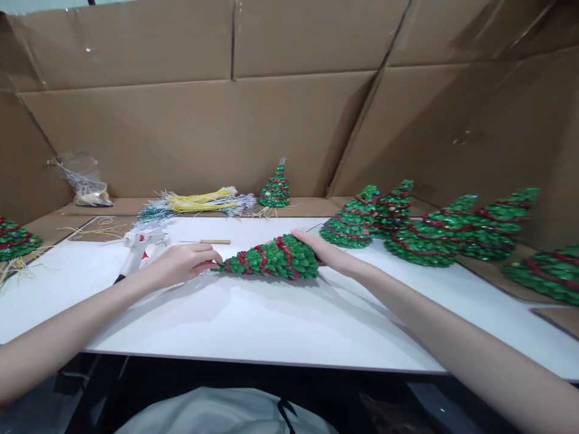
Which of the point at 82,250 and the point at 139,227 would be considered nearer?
the point at 82,250

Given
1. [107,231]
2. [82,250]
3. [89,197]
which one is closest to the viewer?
[82,250]

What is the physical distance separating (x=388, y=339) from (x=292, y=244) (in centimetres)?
18.6

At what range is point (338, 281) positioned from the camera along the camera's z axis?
392 mm

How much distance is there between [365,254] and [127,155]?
75.6 cm

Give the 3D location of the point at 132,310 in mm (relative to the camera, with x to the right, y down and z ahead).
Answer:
(-223, 192, 221)

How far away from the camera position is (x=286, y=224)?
0.560 metres

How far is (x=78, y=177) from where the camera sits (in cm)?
43.1

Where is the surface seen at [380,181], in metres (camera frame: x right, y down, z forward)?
(0.265, -0.154, 0.781)

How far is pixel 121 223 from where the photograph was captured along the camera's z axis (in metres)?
0.395

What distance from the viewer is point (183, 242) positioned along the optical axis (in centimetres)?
40.1

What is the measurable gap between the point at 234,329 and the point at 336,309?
0.518ft

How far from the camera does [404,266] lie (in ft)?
1.560

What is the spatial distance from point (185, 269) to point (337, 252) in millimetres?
217

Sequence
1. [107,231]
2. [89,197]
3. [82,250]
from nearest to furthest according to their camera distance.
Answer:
[82,250], [107,231], [89,197]

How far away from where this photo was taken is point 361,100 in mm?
598

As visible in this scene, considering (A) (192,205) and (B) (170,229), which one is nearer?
(B) (170,229)

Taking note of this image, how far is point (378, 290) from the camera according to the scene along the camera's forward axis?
318 mm

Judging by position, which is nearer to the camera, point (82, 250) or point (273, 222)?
point (82, 250)

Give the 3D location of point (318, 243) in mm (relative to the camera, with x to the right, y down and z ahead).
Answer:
(37, 51, 318)

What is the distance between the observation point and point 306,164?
27.50 inches

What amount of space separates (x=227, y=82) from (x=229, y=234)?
0.524 meters

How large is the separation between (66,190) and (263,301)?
2.620 feet
